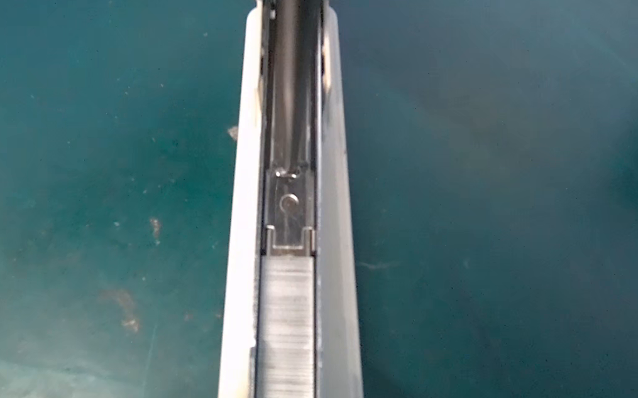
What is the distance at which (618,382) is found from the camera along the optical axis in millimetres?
117

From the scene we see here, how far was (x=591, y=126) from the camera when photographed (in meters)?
0.144

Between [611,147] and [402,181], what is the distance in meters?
0.066

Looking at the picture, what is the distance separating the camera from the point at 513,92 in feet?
0.483

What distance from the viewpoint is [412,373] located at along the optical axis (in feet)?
0.376

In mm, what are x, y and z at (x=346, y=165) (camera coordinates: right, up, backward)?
(8, 10, -135)

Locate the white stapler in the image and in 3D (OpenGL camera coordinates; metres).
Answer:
[341, 238], at (0.006, -0.010, -0.124)

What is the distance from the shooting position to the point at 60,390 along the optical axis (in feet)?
0.350

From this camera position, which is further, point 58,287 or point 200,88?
point 200,88

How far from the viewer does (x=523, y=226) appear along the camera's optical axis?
0.430 feet

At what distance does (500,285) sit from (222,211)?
82 mm

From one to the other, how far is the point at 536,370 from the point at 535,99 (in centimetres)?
7.9

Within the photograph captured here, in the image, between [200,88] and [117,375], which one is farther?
[200,88]

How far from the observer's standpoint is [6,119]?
0.134m

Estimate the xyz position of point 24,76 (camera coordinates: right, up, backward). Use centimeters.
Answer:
(-10.7, 4.2, -14.0)

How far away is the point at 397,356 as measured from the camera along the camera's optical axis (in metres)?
0.116

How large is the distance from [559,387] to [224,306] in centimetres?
8.9
